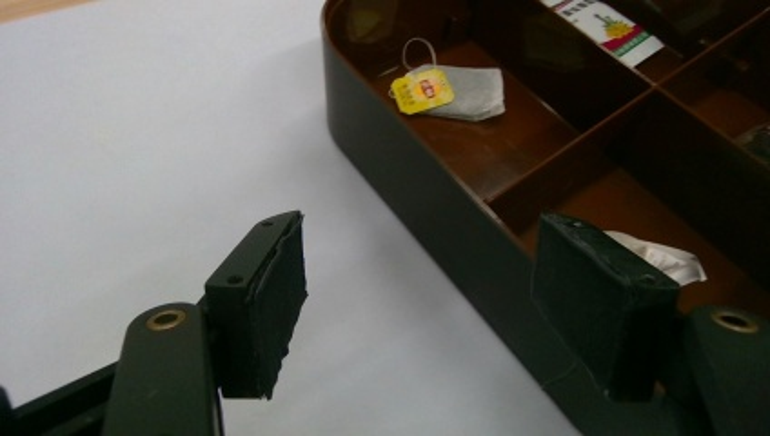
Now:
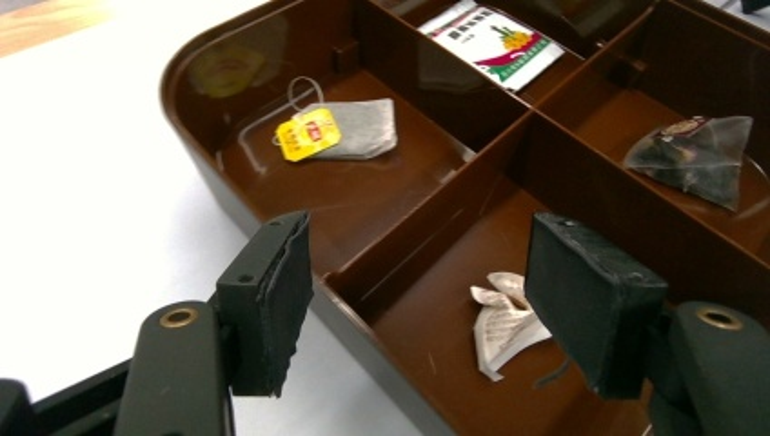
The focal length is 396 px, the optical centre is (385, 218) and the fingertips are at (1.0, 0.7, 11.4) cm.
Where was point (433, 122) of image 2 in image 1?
[536, 96]
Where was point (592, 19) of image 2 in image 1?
[692, 19]
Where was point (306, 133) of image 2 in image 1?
[420, 90]
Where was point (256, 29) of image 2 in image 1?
out of view
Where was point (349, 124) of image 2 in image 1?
[461, 86]
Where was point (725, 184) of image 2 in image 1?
out of view
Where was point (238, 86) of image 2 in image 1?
[357, 38]
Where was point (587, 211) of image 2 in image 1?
[688, 193]
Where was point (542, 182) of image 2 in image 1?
[643, 162]
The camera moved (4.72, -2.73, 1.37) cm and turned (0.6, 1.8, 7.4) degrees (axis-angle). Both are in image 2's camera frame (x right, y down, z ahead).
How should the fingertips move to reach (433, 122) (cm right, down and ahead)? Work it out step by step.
Match in image 1: (536, 96)
Lens distortion: small
Without the rotation = (536, 96) rotated by (-0.6, -1.8, -7.4) degrees = (505, 84)
Disparity in x = 505 − 433 = 72 px
Pixels from centre = 505 − 385 = 120 px
Depth = (focal length × move right − pixels from centre × move ahead) ÷ disparity = (396 × 4.72 − 120 × 1.37) ÷ 72 = (1869.12 − 164.4) ÷ 72 = 1704.72 ÷ 72 = 23.7 cm
Right of the camera = (x − centre x) × depth ÷ focal length = (433 − 385) × 23.7 ÷ 396 = 2.9 cm
Down from the camera = (y − centre y) × depth ÷ focal length = (122 − 218) × 23.7 ÷ 396 = -5.7 cm
From the fingertips = (right, down, depth) − fingertips = (2.9, -5.7, 23.7) − (1.0, 0.7, 11.4) = (1.9, -6.4, 12.3) cm
Between the fingers? no
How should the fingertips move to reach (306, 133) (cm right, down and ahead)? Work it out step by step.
Match in image 1: (420, 90)
Lens distortion: small
Without the rotation = (420, 90) rotated by (-0.6, -1.8, -7.4) degrees = (391, 92)
Disparity in x = 391 − 306 = 85 px
Pixels from centre = 391 − 385 = 6 px
Depth = (focal length × move right − pixels from centre × move ahead) ÷ disparity = (396 × 4.72 − 6 × 1.37) ÷ 85 = (1869.12 − 8.22) ÷ 85 = 1860.9 ÷ 85 = 21.9 cm
Right of the camera = (x − centre x) × depth ÷ focal length = (306 − 385) × 21.9 ÷ 396 = -4.4 cm
Down from the camera = (y − centre y) × depth ÷ focal length = (133 − 218) × 21.9 ÷ 396 = -4.7 cm
From the fingertips = (right, down, depth) − fingertips = (-4.4, -4.7, 21.9) − (1.0, 0.7, 11.4) = (-5.4, -5.4, 10.5) cm
Between the fingers? no
